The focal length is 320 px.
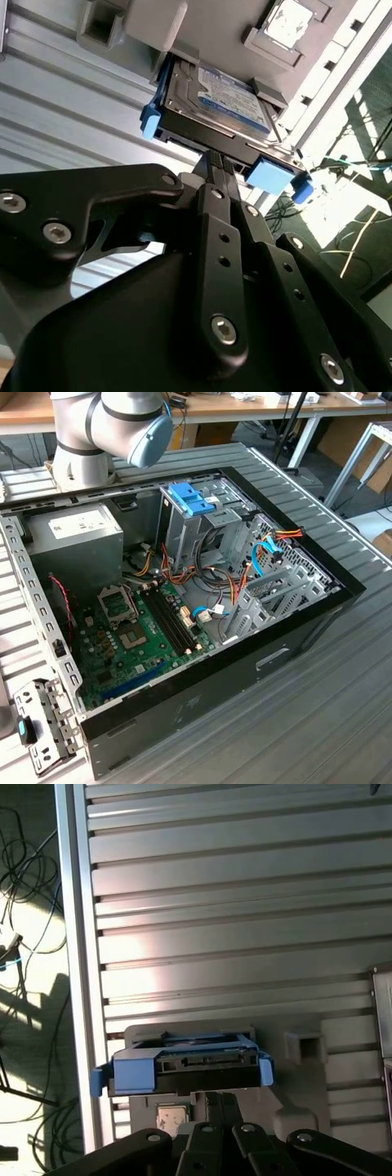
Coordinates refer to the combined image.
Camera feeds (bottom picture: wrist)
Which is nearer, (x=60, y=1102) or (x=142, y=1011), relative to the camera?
(x=142, y=1011)

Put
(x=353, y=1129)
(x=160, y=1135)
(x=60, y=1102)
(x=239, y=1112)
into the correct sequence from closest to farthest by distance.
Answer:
1. (x=160, y=1135)
2. (x=239, y=1112)
3. (x=353, y=1129)
4. (x=60, y=1102)

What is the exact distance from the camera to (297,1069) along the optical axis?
352mm

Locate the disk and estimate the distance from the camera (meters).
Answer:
[184, 1065], 0.209 meters

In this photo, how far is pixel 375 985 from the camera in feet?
1.14

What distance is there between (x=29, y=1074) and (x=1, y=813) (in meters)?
1.01

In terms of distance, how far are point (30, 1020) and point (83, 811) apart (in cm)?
103.9

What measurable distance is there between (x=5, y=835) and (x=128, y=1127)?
1331mm

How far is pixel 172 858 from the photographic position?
1.237ft

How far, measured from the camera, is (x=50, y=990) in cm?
122.8

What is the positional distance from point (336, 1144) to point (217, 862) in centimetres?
33.3

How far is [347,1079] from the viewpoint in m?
0.35

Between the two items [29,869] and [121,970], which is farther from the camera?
[29,869]

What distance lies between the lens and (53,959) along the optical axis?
1.23 m

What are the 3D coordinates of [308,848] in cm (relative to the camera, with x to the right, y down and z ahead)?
(13.0, -15.2, 37.1)

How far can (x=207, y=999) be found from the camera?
0.37 metres

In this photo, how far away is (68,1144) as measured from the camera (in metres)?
1.20

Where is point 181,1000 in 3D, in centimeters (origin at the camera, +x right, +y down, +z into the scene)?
(-1.6, 2.3, 36.8)
